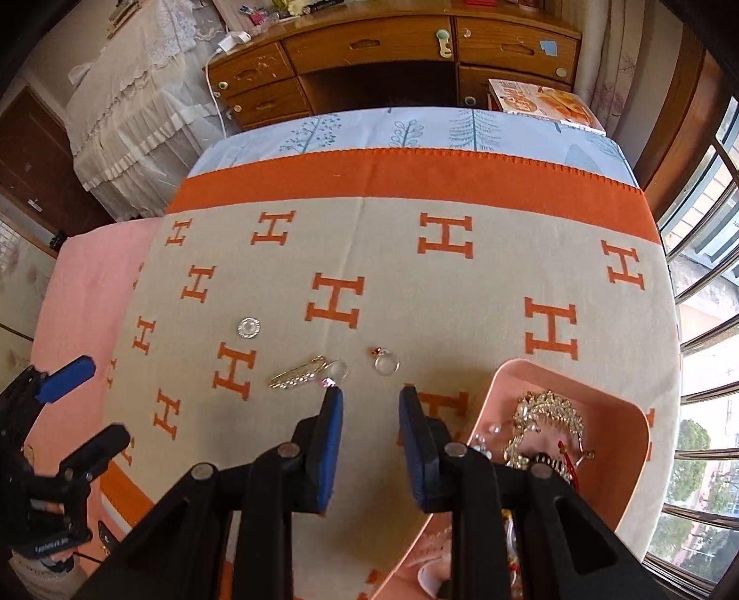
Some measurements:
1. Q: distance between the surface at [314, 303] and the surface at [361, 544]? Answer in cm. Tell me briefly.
The distance separating the surface at [314, 303] and the surface at [361, 544] is roughly 19.8 cm.
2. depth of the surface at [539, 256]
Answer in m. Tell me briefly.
In this image, the depth of the surface at [539, 256] is roughly 0.208 m.
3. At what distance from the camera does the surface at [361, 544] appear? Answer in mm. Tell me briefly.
From where the picture was taken, the surface at [361, 544] is about 154 mm away.
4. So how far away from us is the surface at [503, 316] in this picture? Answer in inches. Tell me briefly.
The surface at [503, 316] is at a depth of 7.8 in.
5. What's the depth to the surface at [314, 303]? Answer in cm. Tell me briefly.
Measured from the camera, the surface at [314, 303] is 23.7 cm away.
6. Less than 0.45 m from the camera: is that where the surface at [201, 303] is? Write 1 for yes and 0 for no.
1
